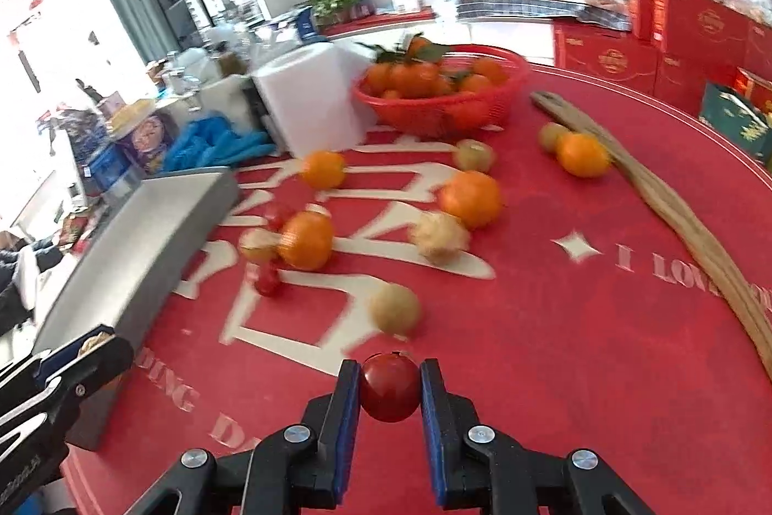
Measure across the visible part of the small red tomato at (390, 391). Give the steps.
Real span: about 2.3 cm
Edges: (390, 352), (390, 422)
Span in the image = 422 - 352 = 70 px
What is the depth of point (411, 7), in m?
1.290
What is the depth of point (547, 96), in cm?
28.0
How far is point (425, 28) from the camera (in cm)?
126.7
